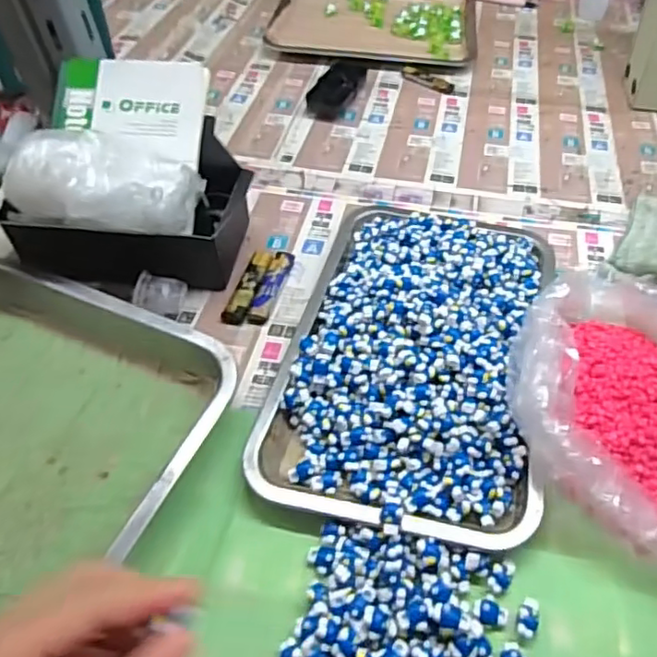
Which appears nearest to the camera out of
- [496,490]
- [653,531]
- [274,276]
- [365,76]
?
[653,531]

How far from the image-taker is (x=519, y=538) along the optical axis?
41.3cm

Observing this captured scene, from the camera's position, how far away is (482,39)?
0.871 m

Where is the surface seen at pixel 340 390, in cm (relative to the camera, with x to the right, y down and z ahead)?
(1.3, 4.6, 48.4)

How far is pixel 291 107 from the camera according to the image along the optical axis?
779 mm

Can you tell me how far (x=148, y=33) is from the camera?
885mm

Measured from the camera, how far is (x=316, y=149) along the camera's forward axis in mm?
717

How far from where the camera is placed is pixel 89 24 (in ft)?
1.979

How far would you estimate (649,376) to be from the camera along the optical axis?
0.458 metres

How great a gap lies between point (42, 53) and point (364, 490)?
52.2 centimetres

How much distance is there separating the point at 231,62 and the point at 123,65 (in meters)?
0.303

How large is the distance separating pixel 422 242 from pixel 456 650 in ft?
1.066

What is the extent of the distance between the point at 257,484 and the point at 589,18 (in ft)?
2.973

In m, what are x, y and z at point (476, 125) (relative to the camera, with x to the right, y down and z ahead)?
(0.194, -0.266, 0.734)

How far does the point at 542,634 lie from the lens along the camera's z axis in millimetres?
389

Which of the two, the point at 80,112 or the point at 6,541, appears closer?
the point at 6,541

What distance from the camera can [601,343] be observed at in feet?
1.574

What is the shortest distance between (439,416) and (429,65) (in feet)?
1.917

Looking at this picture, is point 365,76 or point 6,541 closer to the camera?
point 6,541

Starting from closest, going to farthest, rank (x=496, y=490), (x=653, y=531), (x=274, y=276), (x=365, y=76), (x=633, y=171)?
(x=653, y=531), (x=496, y=490), (x=274, y=276), (x=633, y=171), (x=365, y=76)

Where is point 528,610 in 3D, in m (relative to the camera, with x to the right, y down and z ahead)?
(0.127, 0.173, 0.390)

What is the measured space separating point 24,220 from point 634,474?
0.540m

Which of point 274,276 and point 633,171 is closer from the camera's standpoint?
point 274,276
